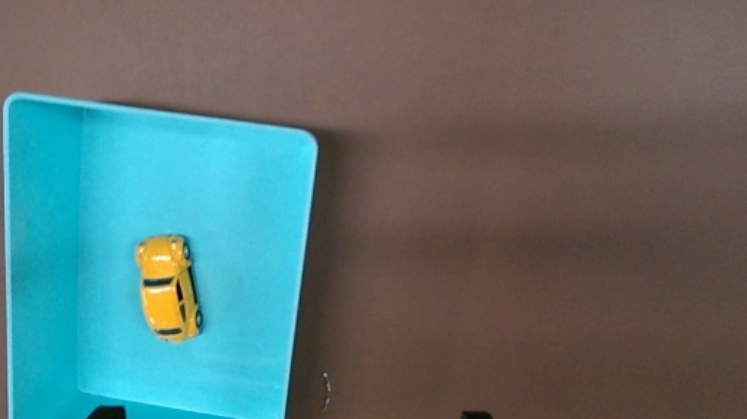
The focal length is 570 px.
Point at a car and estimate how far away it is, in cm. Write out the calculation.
Pixel: (170, 288)
Endpoints: (157, 236), (178, 342)
Size in pixels = sqrt((178 - 157)**2 + (342 - 236)**2) = 108 px
Physical size ~ 10.3 cm
Distance from the camera = focal length * physical size / size in pixels = 570 * 10.3 / 108 = 54.4 cm
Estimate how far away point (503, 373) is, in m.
0.55
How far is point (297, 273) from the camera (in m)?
0.49
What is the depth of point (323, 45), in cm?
49.6
